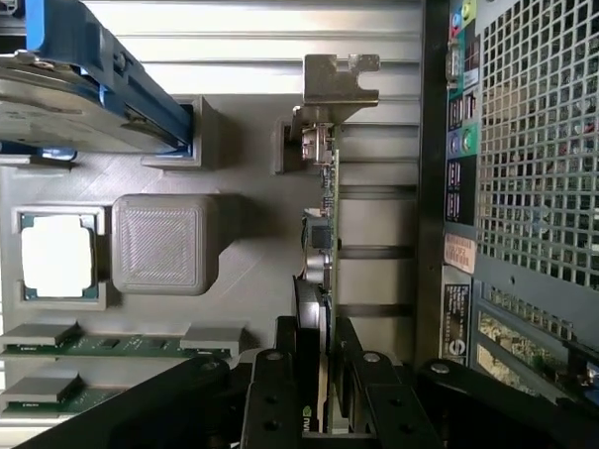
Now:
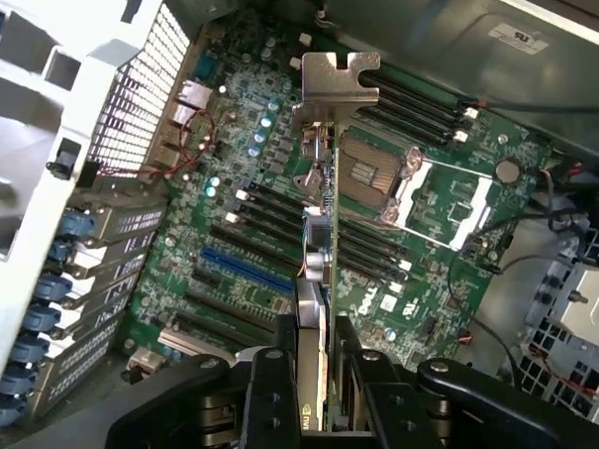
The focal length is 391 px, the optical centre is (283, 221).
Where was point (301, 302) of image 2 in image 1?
moved
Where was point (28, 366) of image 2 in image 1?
out of view
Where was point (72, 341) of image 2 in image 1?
out of view
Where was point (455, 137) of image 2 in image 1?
out of view
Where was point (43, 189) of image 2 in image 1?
out of view
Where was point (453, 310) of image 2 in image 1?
out of view
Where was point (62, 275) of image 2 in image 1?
out of view
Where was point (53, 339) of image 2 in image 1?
out of view
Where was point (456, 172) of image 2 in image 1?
out of view
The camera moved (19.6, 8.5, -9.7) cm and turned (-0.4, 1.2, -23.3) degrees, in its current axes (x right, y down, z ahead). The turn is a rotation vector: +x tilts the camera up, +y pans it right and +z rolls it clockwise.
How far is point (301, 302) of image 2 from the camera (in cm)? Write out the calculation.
In image 1: it moved, so can't triangulate
Estimated depth ≈ 14.6 cm
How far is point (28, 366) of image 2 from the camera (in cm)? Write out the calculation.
In image 1: out of view, so can't triangulate
Estimated depth ≈ 23.4 cm
